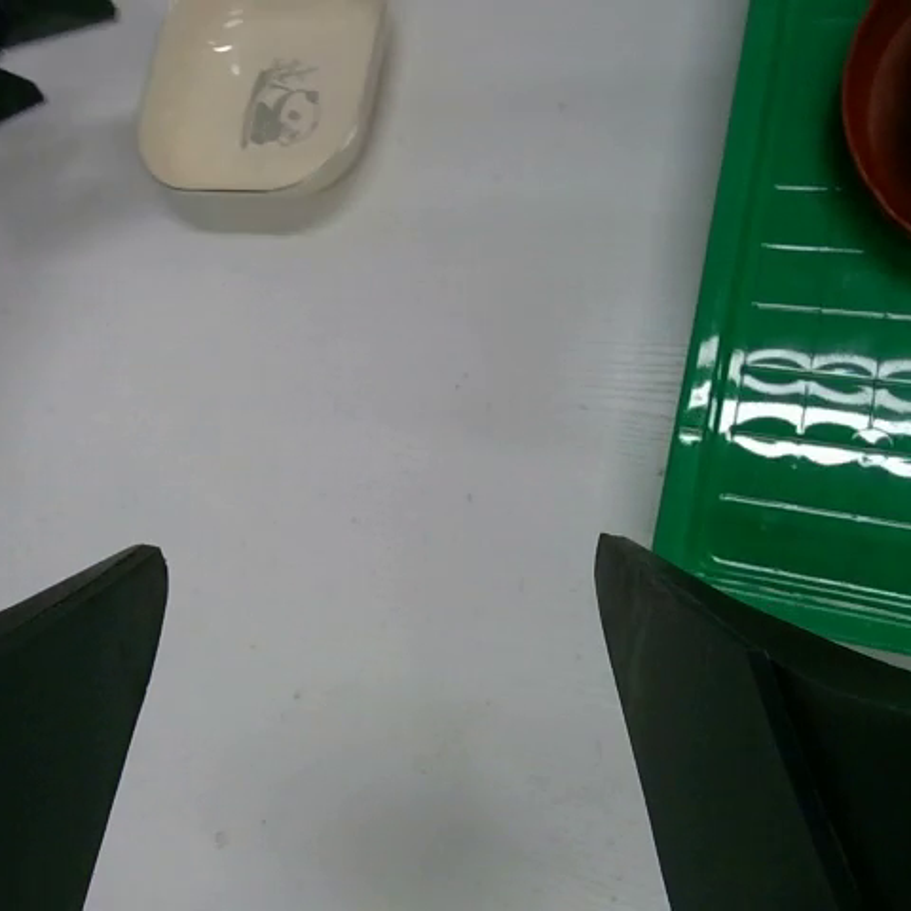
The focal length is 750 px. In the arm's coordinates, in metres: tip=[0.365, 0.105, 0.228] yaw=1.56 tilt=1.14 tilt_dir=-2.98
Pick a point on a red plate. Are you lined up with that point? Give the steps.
Red plate: pixel (889, 42)
Going straight down, the gripper lands at: (555, 601)
Error right in the image ≈ 0.154 m
Error up in the image ≈ 0.216 m
Image right, in the arm's axes = (cos(yaw), sin(yaw)) = (cos(1.56), sin(1.56)) = (0.011, 1.000)
Image up, in the arm's axes = (-sin(yaw), cos(yaw)) = (-1.000, 0.011)
Move = error right × image right + error up × image up = 0.154 × (0.011, 1.000) + 0.216 × (-1.000, 0.011) = (-0.214, 0.156) m
Target = tip + move = (0.365, 0.105) + (-0.214, 0.156) = (0.151, 0.261) m
Length of the move = √((-0.214)² + 0.156²) = 0.265 m
Lined up (within 0.02 m)? 0.265 ≥ 0.02, so no
